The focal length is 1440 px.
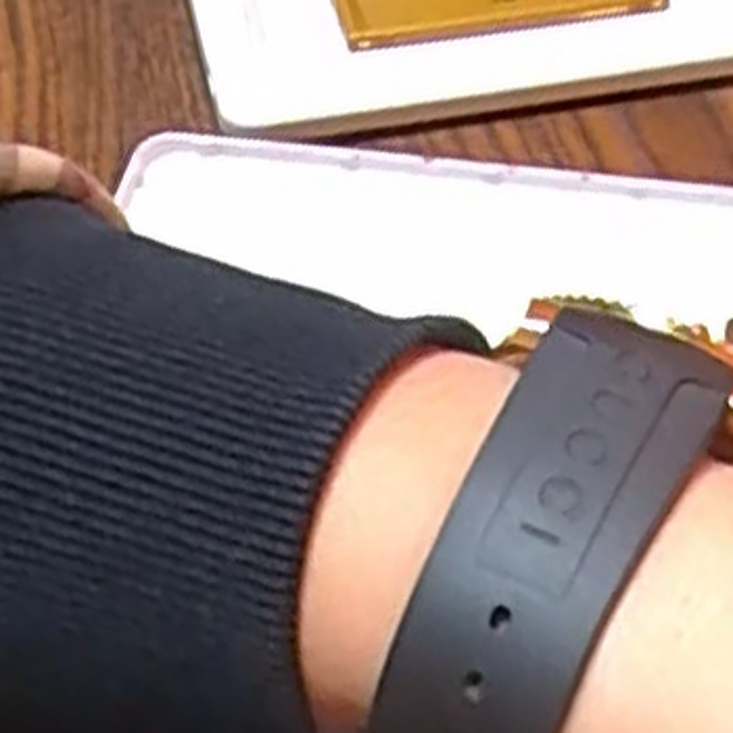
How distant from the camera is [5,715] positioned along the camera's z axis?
187mm

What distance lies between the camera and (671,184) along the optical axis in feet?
0.97

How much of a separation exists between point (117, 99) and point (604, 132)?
10.7 cm

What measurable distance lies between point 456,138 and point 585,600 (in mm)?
183

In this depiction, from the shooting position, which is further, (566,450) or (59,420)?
(59,420)

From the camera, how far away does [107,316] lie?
19.6 centimetres

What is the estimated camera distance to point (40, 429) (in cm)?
18.8

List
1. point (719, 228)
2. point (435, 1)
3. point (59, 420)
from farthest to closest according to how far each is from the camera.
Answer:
1. point (435, 1)
2. point (719, 228)
3. point (59, 420)

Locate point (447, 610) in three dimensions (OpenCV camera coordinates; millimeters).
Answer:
(9, 26, 151)

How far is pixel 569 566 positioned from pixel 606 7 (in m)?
0.21

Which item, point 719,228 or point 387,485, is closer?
point 387,485

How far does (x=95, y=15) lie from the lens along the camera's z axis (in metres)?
0.35

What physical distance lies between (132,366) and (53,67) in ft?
0.52

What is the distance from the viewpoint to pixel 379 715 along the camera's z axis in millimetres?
155

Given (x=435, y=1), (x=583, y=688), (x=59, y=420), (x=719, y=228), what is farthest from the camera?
(x=435, y=1)

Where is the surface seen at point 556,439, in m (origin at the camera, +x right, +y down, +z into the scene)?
(0.021, 0.008, 0.158)

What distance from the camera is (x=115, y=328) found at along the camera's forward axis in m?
0.20

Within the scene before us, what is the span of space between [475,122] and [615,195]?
3.9cm

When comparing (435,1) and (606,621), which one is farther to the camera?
(435,1)

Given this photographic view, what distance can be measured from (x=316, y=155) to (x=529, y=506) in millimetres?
164

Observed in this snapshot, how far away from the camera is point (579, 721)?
14.7 cm

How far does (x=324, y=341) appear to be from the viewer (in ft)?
0.64

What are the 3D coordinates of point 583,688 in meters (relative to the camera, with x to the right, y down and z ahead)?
(0.022, 0.033, 0.146)
